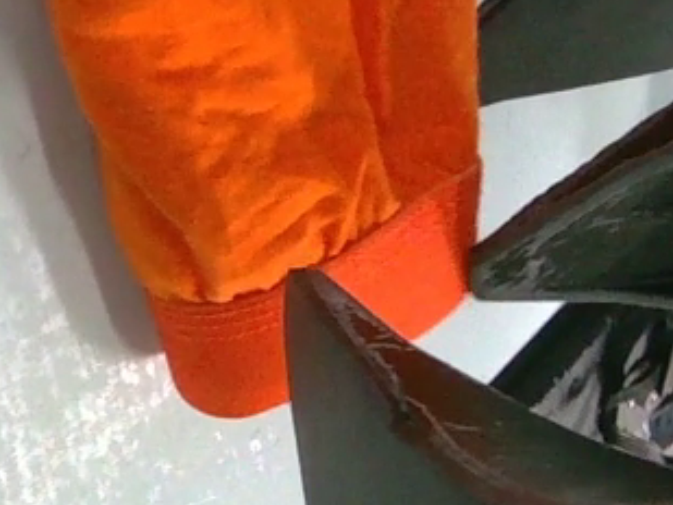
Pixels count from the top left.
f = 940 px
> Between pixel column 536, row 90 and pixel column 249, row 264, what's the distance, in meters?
Around 0.117 m, point to point.
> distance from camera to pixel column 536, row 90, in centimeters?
About 24.8 cm.
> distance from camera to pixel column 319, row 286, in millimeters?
Roughly 138 mm from the viewpoint.
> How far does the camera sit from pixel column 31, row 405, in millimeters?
Maybe 171 mm.
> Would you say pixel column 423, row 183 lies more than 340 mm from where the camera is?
no
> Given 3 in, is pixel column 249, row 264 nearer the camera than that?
no
